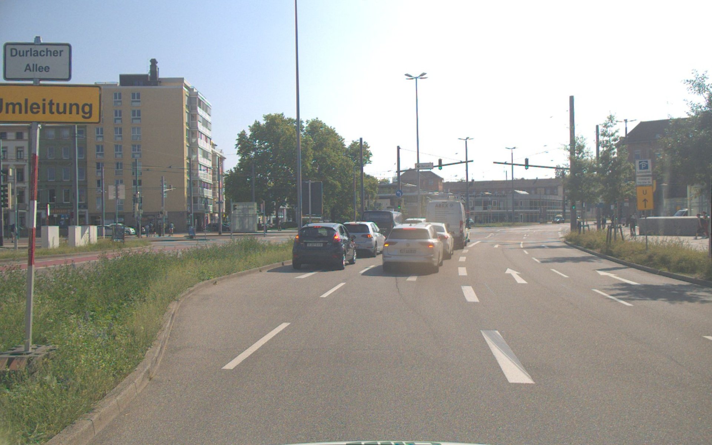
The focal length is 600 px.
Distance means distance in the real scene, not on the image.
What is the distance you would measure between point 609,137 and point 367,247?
13120mm

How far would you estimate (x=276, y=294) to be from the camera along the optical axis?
12.4m

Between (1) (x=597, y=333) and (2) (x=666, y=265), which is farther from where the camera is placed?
(2) (x=666, y=265)

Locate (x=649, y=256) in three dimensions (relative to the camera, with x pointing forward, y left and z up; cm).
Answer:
(2066, -991, -123)

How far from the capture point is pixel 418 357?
6796 millimetres

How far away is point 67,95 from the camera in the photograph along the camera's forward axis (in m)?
5.31

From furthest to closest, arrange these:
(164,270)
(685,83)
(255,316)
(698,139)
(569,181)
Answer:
(569,181) > (685,83) > (698,139) > (164,270) > (255,316)

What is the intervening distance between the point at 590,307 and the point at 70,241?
90.7 feet

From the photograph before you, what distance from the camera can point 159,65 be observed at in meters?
5.47

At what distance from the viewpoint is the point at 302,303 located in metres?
11.2

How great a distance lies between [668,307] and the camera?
11.1 metres

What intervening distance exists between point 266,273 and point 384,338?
10.0m

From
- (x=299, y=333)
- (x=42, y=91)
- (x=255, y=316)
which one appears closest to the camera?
(x=42, y=91)

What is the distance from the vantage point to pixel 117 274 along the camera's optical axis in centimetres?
1142

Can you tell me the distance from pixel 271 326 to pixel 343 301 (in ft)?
9.63

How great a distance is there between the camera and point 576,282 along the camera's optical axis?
1563cm

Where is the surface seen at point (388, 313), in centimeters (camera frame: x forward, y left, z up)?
(1007, -45, -152)

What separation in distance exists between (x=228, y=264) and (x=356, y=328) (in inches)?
308

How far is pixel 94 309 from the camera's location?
9161 millimetres

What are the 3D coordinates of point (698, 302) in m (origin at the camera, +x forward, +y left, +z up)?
(11.75, -6.60, -1.56)

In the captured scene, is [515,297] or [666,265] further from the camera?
[666,265]

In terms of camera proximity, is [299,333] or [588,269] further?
[588,269]

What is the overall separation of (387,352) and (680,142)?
525 inches
